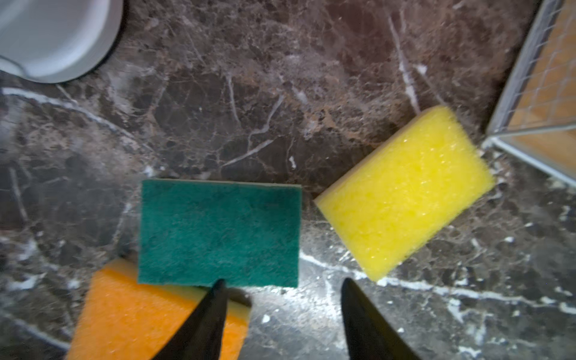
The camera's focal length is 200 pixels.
If the dark green scouring-topped foam sponge at <219, 229> is towed to the left on screen, is it being pulled toward the yellow sponge at <424, 175>?

no

Sweeping across the image from its right edge, which of the dark green scouring-topped foam sponge at <219, 229> or the yellow sponge at <424, 175> would the gripper draw level with first?

the yellow sponge

